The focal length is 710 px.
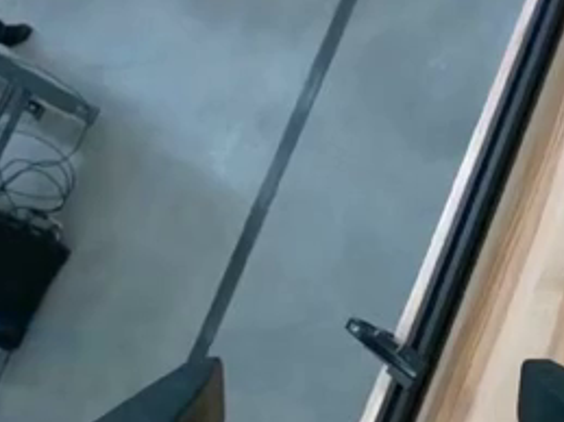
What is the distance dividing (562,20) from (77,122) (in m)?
2.841

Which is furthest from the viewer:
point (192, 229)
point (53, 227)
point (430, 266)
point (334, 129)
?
point (53, 227)

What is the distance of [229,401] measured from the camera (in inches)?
72.56

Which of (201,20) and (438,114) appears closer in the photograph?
(438,114)

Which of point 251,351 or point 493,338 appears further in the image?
point 251,351

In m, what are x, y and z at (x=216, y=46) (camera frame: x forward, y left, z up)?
(2.652, 0.235, 0.594)

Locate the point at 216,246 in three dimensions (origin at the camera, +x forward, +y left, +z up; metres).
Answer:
(2.163, 0.197, -0.113)

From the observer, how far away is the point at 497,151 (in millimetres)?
522

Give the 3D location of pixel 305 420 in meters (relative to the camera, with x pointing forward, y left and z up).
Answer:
(1.630, -0.057, -0.497)

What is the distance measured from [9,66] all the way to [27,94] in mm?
132

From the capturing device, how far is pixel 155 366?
2135 millimetres

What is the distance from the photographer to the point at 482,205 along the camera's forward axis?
0.511 m

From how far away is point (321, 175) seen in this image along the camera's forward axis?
195.6 cm

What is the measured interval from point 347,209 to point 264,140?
49.3 cm

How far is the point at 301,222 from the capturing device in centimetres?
193.3

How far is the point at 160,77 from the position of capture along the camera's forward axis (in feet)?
9.354

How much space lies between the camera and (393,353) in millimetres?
485

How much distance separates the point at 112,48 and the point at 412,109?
6.115 ft

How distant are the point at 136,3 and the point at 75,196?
95.8 cm

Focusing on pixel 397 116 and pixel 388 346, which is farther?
pixel 397 116

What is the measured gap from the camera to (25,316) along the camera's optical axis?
2.754 metres

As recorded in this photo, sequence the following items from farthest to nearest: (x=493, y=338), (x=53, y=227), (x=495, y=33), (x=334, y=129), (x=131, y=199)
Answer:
(x=53, y=227) → (x=131, y=199) → (x=334, y=129) → (x=495, y=33) → (x=493, y=338)

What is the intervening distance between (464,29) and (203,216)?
978 millimetres
